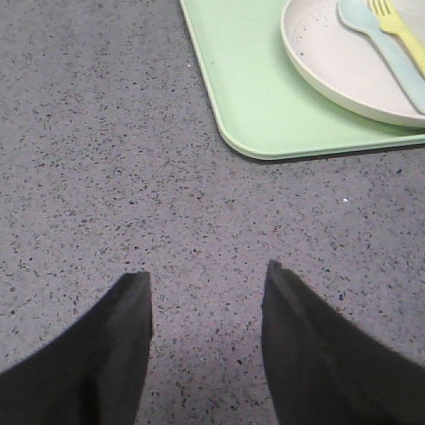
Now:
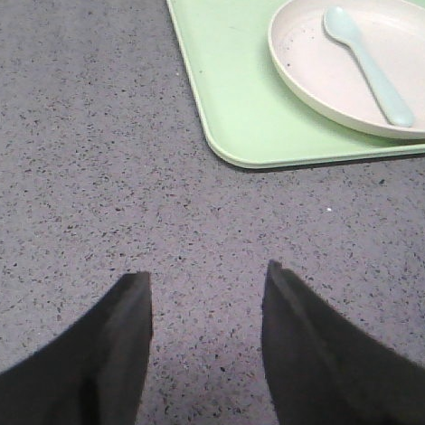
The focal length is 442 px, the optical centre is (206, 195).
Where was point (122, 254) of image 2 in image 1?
[137, 247]
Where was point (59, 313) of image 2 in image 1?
[75, 306]
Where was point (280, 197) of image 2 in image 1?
[295, 188]
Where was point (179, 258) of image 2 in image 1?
[194, 250]
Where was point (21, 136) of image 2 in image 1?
[34, 131]
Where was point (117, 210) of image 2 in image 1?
[130, 203]
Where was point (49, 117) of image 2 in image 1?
[61, 111]
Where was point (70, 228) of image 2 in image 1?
[84, 222]
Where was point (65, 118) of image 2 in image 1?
[77, 112]
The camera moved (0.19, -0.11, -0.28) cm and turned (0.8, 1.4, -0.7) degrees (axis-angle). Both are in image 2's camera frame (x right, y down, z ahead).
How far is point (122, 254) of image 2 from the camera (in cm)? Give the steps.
In image 1: (137, 247)
Lens distortion: small
With the camera's turn undone = (137, 247) rotated by (-0.8, -1.4, 0.7) degrees = (125, 253)
Parallax in x = 125 - 122 = 3 px, too small to triangulate
Depth: about 27.1 cm
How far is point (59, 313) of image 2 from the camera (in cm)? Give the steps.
In image 1: (75, 306)
Lens distortion: small
With the camera's turn undone = (75, 306) rotated by (-0.8, -1.4, 0.7) degrees = (61, 312)
Parallax in x = 61 - 59 = 2 px, too small to triangulate
Depth: about 24.5 cm
